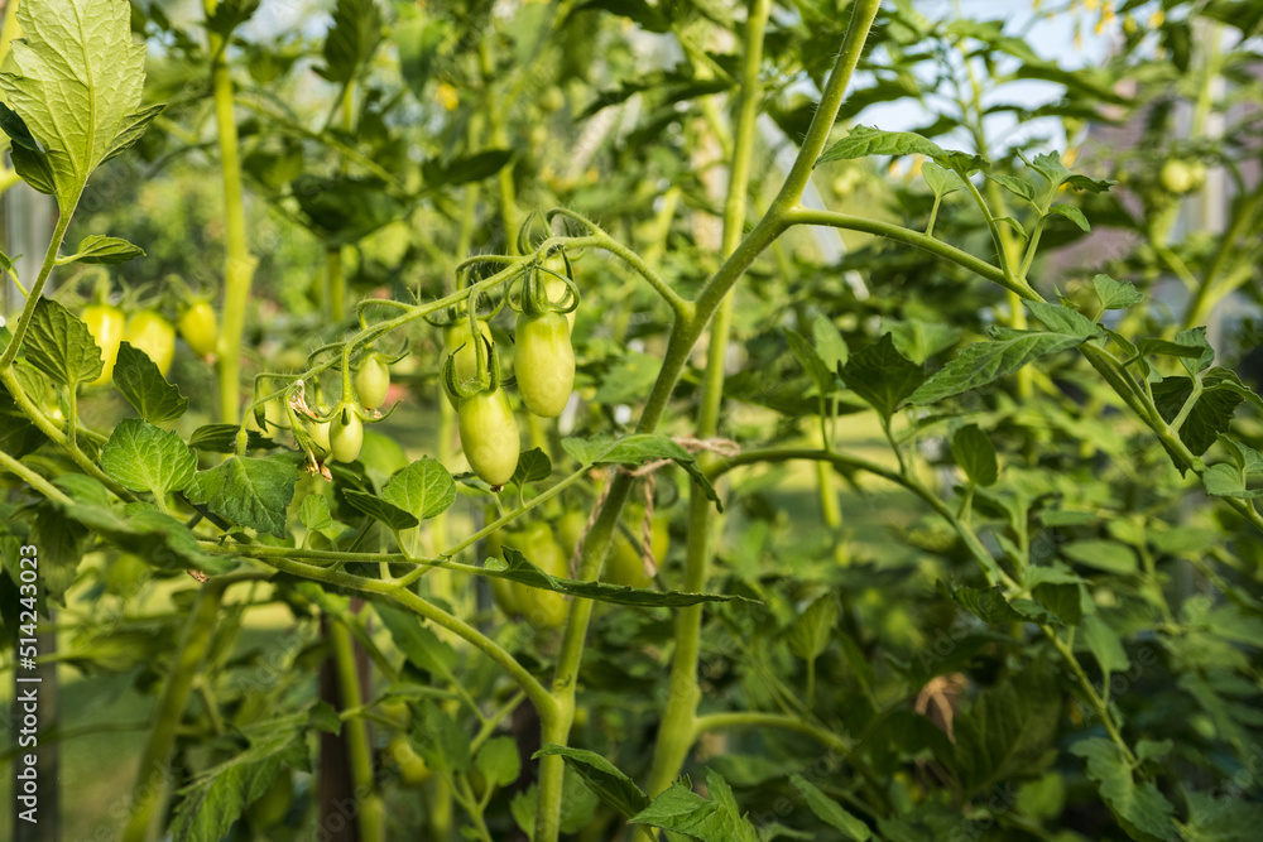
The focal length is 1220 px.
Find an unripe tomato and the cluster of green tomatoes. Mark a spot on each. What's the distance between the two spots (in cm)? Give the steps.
Unripe tomato: at (544, 364), depth ≈ 62.4 cm
Cluster of green tomatoes: at (472, 380), depth ≈ 63.7 cm
Gap in the image plane ≈ 3.9 cm
Depth gap = 63.7 − 62.4 = 1.3 cm
Total distance = √(gap in the image plane² + depth gap²) = √(3.9² + 1.3²) = 4.1 cm
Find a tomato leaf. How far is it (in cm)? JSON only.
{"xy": [594, 588], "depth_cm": 57.0}
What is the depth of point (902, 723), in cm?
87.7
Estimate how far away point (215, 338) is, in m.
0.938
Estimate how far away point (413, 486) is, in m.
0.617
